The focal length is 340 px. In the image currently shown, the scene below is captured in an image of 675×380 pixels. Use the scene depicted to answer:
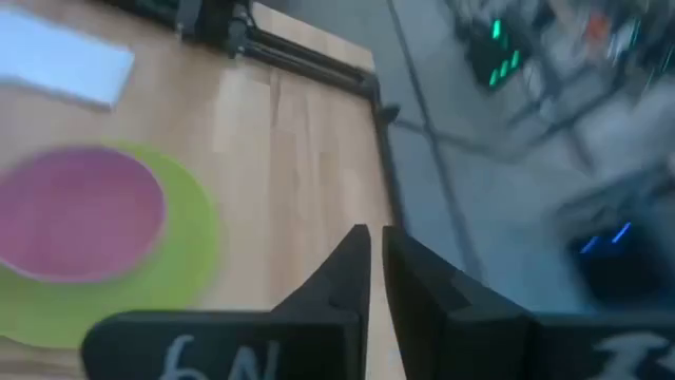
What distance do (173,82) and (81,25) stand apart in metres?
0.152

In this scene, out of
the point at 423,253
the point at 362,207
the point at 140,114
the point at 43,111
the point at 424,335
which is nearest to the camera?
the point at 424,335

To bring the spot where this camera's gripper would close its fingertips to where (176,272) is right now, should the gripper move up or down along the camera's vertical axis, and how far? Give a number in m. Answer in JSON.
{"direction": "down", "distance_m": 0.083}

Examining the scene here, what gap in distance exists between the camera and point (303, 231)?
21.11 inches

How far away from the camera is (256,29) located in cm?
69.2

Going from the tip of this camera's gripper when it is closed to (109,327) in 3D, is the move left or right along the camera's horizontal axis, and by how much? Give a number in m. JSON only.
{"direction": "left", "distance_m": 0.033}

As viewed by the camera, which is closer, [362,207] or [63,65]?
[63,65]

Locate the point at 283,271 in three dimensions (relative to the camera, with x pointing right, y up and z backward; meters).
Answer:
(-0.074, -0.118, -0.488)

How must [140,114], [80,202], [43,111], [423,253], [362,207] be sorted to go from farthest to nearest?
[362,207], [140,114], [43,111], [80,202], [423,253]

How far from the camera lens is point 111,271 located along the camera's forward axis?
34.5 cm

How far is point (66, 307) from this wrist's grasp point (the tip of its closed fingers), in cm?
38.6

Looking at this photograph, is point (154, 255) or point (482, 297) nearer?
point (482, 297)

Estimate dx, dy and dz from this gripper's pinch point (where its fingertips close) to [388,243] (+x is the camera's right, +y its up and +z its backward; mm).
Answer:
(4, 4, 17)

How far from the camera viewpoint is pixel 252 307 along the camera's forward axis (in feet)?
1.453

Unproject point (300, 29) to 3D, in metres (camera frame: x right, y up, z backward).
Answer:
(-0.081, 0.373, -0.790)

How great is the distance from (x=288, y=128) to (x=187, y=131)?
179 mm

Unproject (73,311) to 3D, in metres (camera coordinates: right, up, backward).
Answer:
(-0.270, -0.126, -0.347)

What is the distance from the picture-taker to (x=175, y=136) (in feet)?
1.663

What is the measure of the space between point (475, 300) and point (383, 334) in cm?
50.1

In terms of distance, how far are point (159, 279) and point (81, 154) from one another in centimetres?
16.3

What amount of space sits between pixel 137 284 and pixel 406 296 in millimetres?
406

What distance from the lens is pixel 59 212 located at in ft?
1.208

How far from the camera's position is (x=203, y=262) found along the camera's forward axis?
42.9cm

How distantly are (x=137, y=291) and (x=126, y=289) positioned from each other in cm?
1.2

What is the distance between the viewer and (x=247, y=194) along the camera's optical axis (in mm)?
519

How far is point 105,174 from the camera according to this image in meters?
0.379
